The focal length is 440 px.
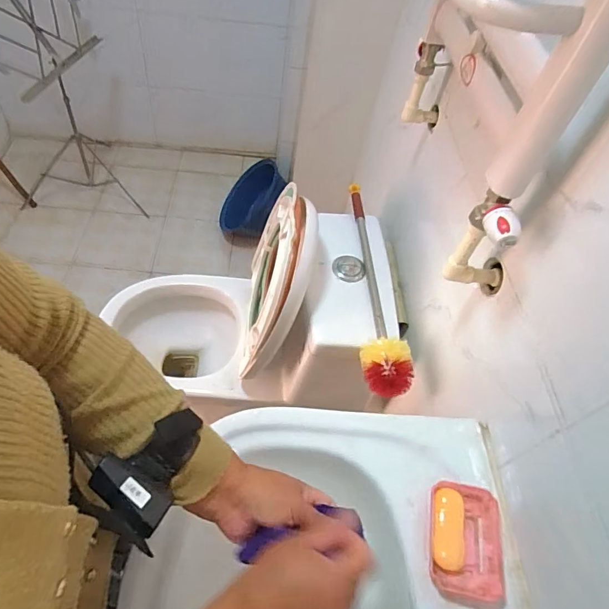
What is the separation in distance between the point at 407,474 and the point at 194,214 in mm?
1628

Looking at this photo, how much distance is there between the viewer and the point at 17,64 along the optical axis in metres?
1.385

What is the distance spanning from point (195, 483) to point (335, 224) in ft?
2.554

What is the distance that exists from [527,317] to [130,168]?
198.8 centimetres

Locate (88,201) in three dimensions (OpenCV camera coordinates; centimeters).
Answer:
(-99.9, -47.6, 195.1)

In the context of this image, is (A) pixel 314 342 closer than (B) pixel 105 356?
No

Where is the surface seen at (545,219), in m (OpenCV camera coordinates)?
(0.279, -0.100, 0.530)

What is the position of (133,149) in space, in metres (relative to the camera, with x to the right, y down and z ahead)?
(-0.886, -0.804, 2.191)

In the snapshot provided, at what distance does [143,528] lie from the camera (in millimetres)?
359

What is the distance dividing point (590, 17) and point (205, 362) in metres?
1.247

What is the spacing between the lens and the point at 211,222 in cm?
195.4

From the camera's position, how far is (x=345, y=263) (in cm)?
96.4

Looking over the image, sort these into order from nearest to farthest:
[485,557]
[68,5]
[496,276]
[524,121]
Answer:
1. [524,121]
2. [485,557]
3. [496,276]
4. [68,5]

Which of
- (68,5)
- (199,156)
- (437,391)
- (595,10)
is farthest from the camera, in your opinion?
(199,156)

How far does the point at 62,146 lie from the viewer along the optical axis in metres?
1.879

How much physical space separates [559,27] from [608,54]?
49 millimetres

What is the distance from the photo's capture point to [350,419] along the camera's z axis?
0.640 meters

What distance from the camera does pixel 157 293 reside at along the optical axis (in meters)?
1.254

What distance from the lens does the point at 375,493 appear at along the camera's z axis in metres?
0.598

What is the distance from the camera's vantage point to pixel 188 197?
2.004 meters

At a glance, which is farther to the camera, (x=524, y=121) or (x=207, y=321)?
(x=207, y=321)

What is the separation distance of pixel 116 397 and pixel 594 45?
513mm
